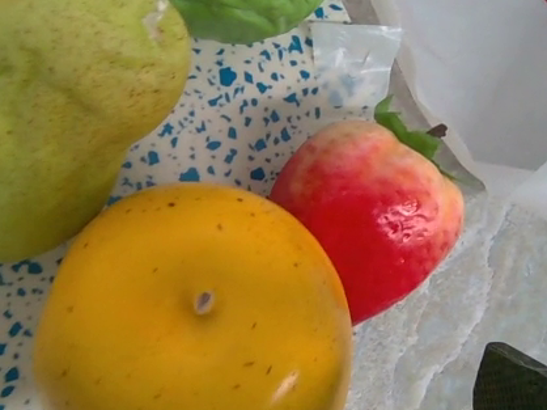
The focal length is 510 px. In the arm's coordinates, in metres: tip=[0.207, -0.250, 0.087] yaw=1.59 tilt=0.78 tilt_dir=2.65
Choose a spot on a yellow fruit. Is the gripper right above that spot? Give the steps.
Yellow fruit: pixel (194, 345)
Where the gripper would land: (230, 373)
Offset right in the picture ≈ -0.006 m
Offset up in the picture ≈ 0.005 m
Picture right, in the arm's axes = (cos(yaw), sin(yaw)) = (cos(1.59), sin(1.59)) = (-0.019, 1.000)
Picture up, in the arm's axes = (-sin(yaw), cos(yaw)) = (-1.000, -0.019)
Move = offset right * picture right + offset up * picture up = -0.006 * (-0.019, 1.000) + 0.005 * (-1.000, -0.019) = (-0.005, -0.006) m
Target = tip + move = (0.207, -0.250) + (-0.005, -0.006) = (0.202, -0.256) m
Length of the move = sqrt((-0.005)^2 + (-0.006)^2) = 0.008 m
Lined up (within 0.02 m)? 0.008 < 0.02, so yes
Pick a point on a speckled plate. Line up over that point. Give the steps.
Speckled plate: pixel (258, 122)
Where the gripper would land: (230, 373)
Offset right in the picture ≈ 0.049 m
Offset up in the picture ≈ 0.078 m
Picture right, in the arm's axes = (cos(yaw), sin(yaw)) = (cos(1.59), sin(1.59)) = (-0.019, 1.000)
Picture up, in the arm's axes = (-sin(yaw), cos(yaw)) = (-1.000, -0.019)
Move = offset right * picture right + offset up * picture up = 0.049 * (-0.019, 1.000) + 0.078 * (-1.000, -0.019) = (-0.079, 0.048) m
Target = tip + move = (0.207, -0.250) + (-0.079, 0.048) = (0.128, -0.202) m
Length of the move = sqrt((-0.079)^2 + 0.048^2) = 0.092 m
Lined up already (within 0.02 m)? 0.092 >= 0.02, so no
